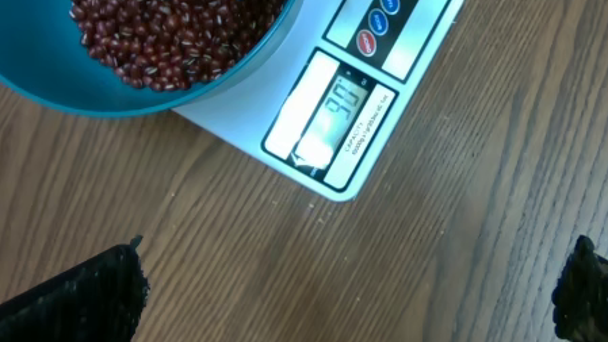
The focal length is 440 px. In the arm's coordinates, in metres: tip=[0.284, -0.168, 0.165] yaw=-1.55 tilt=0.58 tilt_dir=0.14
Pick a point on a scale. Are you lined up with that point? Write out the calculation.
Scale: pixel (329, 164)
Where the gripper would land: (379, 205)
Offset right in the image ≈ -0.028 m
Offset up in the image ≈ 0.025 m
Image right, in the arm's axes = (cos(yaw), sin(yaw)) = (cos(-1.55), sin(-1.55)) = (0.021, -1.000)
Image up, in the arm's axes = (-sin(yaw), cos(yaw)) = (1.000, 0.021)
Move = offset right × image right + offset up × image up = -0.028 × (0.021, -1.000) + 0.025 × (1.000, 0.021) = (0.024, 0.029) m
New position = tip + move = (0.284, -0.168) + (0.024, 0.029) = (0.308, -0.139) m
Length of the move = √(0.024² + 0.029²) = 0.038 m
Lined up (within 0.02 m)? 0.038 ≥ 0.02, so no
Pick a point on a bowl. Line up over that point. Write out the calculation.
Bowl: pixel (6, 61)
Where the gripper would land: (379, 205)
Offset right in the image ≈ -0.159 m
Offset up in the image ≈ 0.066 m
Image right, in the arm's axes = (cos(yaw), sin(yaw)) = (cos(-1.55), sin(-1.55)) = (0.021, -1.000)
Image up, in the arm's axes = (-sin(yaw), cos(yaw)) = (1.000, 0.021)
Move = offset right × image right + offset up × image up = -0.159 × (0.021, -1.000) + 0.066 × (1.000, 0.021) = (0.063, 0.160) m
New position = tip + move = (0.284, -0.168) + (0.063, 0.160) = (0.347, -0.008) m
Length of the move = √(0.063² + 0.160²) = 0.172 m
Lined up to begin with (within 0.02 m)? 0.172 ≥ 0.02, so no
